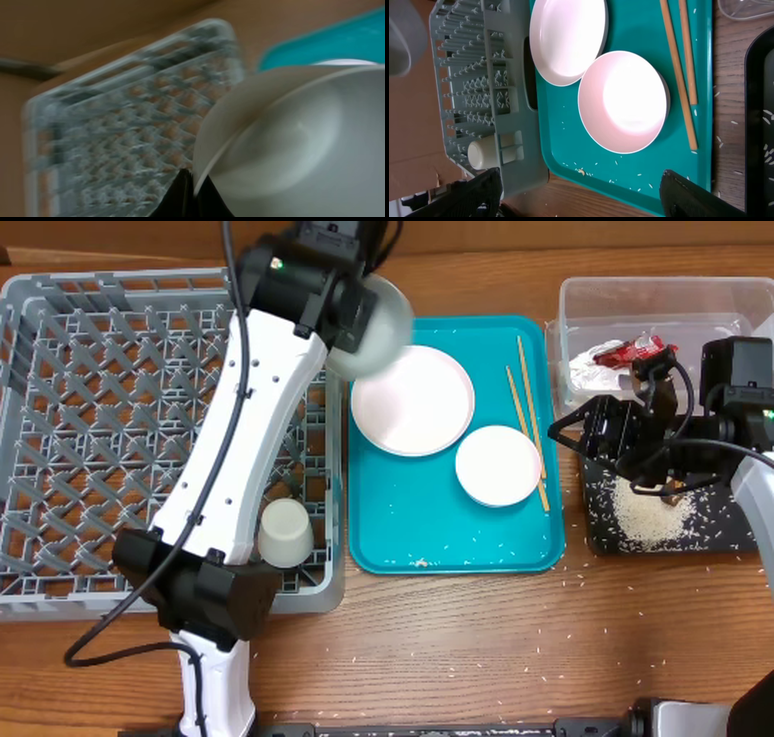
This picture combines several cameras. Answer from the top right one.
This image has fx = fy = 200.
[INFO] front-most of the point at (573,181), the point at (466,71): the point at (573,181)
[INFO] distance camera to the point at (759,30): 17.2 centimetres
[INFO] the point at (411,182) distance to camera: 78.7 centimetres
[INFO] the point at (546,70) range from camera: 36.6 centimetres
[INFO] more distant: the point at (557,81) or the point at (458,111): the point at (458,111)
